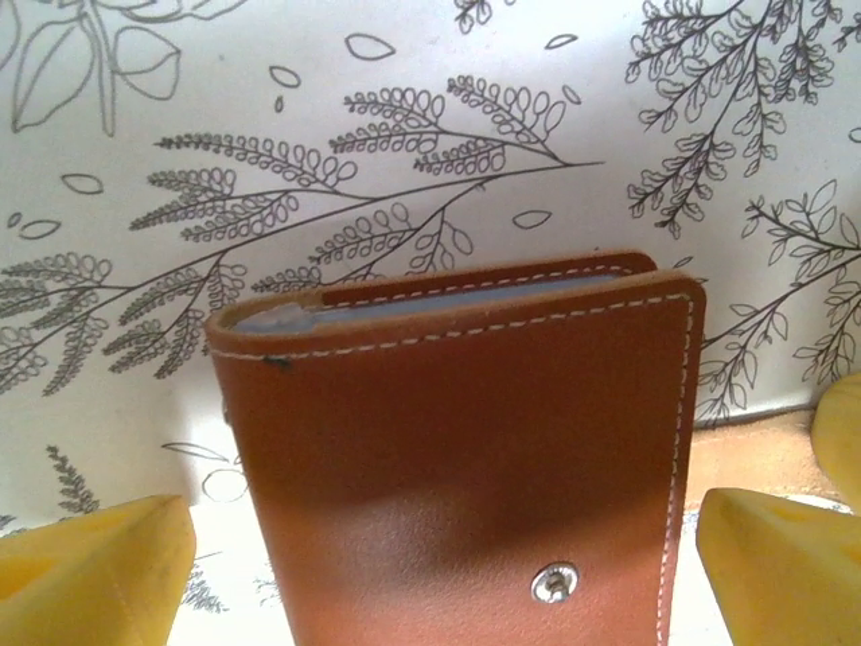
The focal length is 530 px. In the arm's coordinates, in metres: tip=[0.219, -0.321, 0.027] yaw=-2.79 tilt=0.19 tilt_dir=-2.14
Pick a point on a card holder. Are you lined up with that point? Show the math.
Card holder: pixel (458, 446)
Going straight down, the gripper lands at: (445, 515)
Offset right in the image ≈ 0.001 m
Offset up in the image ≈ 0.020 m
Image right, in the arm's axes = (cos(yaw), sin(yaw)) = (cos(-2.79), sin(-2.79)) = (-0.939, -0.344)
Image up, in the arm's axes = (-sin(yaw), cos(yaw)) = (0.344, -0.939)
Move = offset right × image right + offset up × image up = 0.001 × (-0.939, -0.344) + 0.020 × (0.344, -0.939) = (0.006, -0.019) m
Target = tip + move = (0.219, -0.321) + (0.006, -0.019) = (0.225, -0.340) m
Distance to move = √(0.006² + (-0.019)²) = 0.01992 m
Lined up (within 0.02 m)? 0.01992 < 0.02, so yes
